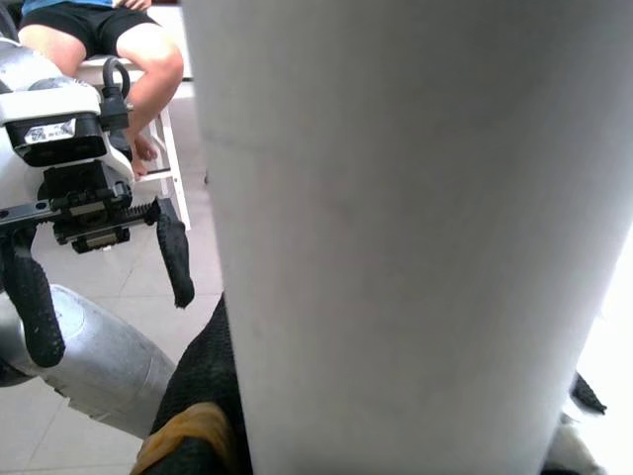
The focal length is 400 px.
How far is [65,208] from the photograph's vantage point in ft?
0.719

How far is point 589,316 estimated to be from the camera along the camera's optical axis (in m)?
0.052

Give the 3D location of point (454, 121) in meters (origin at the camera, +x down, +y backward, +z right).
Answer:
(-0.010, -0.035, 0.012)

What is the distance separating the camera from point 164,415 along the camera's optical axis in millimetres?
62

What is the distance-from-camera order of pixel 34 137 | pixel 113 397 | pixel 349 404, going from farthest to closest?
1. pixel 113 397
2. pixel 34 137
3. pixel 349 404

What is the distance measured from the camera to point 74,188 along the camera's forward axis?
0.723 ft

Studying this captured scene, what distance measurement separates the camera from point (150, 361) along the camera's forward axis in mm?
373

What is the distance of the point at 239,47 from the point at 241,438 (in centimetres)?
5.7

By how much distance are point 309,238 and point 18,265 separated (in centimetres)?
23.7

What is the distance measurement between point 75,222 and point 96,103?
0.220 ft

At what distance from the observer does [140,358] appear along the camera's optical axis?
36.5 centimetres

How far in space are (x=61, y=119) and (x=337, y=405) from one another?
0.208m

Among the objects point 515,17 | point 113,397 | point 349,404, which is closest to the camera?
point 515,17

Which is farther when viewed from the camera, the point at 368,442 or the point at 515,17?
the point at 368,442

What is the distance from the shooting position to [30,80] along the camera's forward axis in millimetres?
268

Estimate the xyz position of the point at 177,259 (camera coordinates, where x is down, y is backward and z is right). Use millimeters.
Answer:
(14, -246, -87)

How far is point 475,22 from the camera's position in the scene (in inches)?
1.27

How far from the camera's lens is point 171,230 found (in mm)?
246

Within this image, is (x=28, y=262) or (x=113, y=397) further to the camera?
(x=113, y=397)

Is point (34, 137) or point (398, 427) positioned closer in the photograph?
point (398, 427)

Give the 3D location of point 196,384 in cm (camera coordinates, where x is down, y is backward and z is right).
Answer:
(2.4, -6.4, -2.0)

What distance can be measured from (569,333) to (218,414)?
0.168 feet

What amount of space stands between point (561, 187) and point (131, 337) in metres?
0.392
